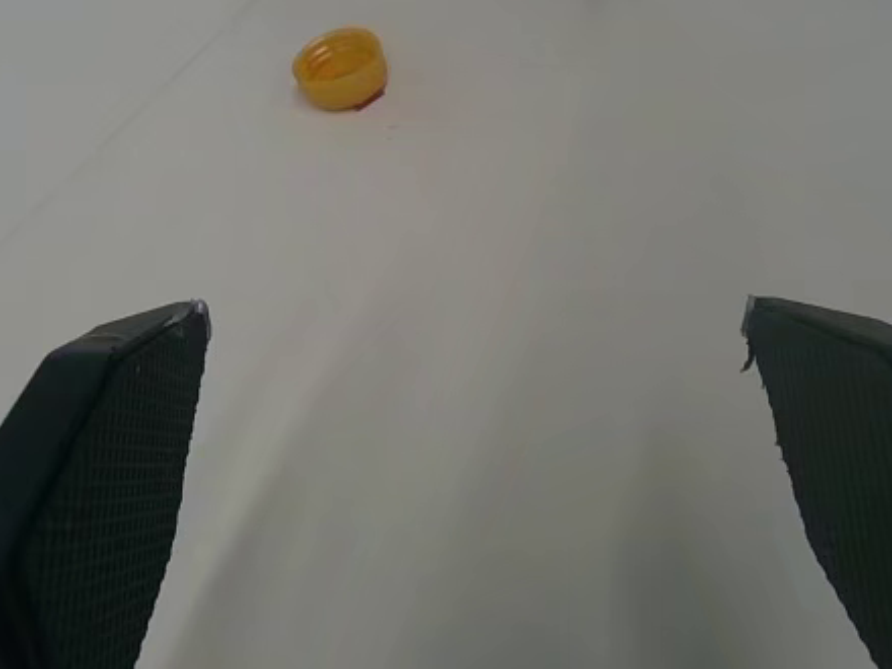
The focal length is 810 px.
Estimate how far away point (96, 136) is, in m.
0.284
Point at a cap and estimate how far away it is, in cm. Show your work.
Pixel: (341, 69)
Endpoints: (298, 89), (384, 54)
Apparent size = √((384 - 298)² + (89 - 54)²) = 93 px
True size ≈ 3.2 cm
Distance = focal length · true size / apparent size = 810 · 3.2 / 93 = 27.9 cm
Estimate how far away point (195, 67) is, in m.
0.304
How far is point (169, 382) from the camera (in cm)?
9.0
